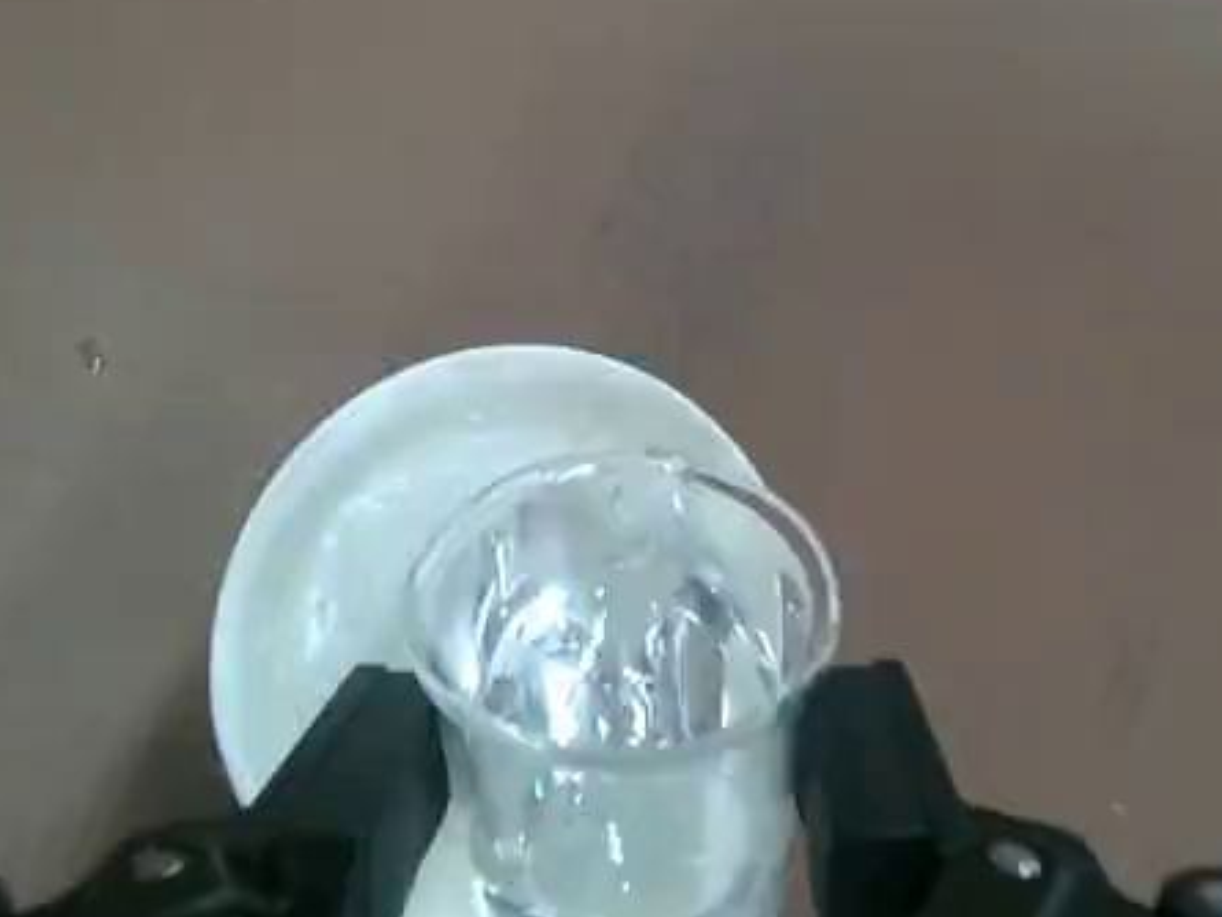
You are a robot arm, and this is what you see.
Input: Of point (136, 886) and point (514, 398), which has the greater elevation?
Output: Point (136, 886).
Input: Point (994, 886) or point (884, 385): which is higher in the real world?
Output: Point (994, 886).
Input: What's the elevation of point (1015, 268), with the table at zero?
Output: ~0.0 cm.
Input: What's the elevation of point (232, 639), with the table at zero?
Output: ~4.6 cm.
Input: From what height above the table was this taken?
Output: ~26.2 cm.
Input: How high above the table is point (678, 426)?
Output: ~4.6 cm.
